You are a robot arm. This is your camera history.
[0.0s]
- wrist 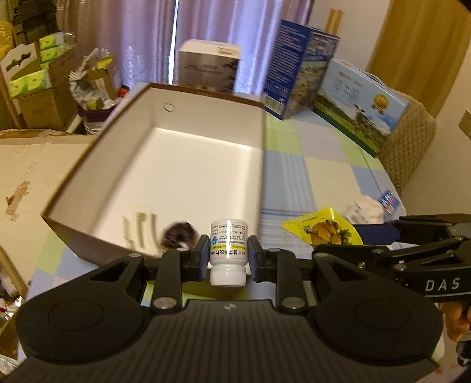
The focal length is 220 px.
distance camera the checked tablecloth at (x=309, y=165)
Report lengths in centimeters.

48.9

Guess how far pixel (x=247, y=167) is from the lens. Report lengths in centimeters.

44.5

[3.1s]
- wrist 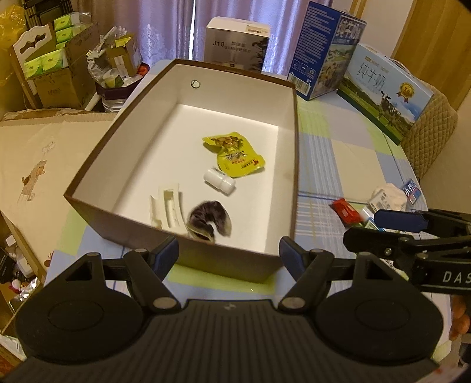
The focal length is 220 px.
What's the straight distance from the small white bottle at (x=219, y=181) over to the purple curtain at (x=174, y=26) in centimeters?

140.1

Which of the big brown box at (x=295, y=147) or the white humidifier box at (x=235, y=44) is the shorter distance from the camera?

big brown box

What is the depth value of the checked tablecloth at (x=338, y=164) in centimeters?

43.1

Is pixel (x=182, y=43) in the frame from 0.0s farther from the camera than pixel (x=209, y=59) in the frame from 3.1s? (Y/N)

Y.

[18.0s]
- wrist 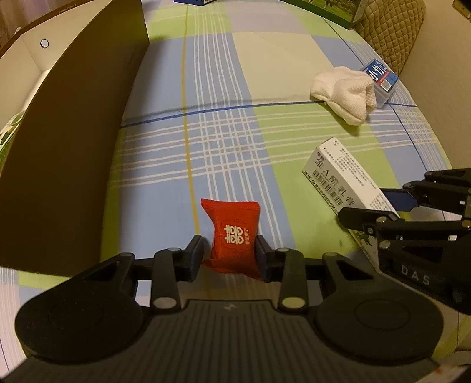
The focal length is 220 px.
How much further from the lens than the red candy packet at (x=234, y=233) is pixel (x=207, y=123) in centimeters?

7.3

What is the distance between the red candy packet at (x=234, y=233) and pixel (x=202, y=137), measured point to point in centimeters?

10.8

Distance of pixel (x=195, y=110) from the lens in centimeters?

22.2

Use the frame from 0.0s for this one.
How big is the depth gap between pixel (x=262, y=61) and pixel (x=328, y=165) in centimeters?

80.8

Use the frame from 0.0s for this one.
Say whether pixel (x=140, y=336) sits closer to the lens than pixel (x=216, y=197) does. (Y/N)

Y.

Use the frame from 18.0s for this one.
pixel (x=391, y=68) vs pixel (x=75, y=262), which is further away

pixel (x=391, y=68)

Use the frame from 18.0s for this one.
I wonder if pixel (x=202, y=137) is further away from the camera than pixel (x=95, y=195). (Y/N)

Y.

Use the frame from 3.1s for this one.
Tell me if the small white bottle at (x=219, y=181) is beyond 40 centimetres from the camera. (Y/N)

N.

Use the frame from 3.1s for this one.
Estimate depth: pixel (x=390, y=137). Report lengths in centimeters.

52.8

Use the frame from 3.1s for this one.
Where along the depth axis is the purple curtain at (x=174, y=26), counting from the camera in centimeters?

115.9

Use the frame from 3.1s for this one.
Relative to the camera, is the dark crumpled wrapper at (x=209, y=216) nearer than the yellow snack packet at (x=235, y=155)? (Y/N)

Y.

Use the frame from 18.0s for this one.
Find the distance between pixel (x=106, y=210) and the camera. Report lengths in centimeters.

17.6

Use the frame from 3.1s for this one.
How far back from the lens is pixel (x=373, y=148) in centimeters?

48.7

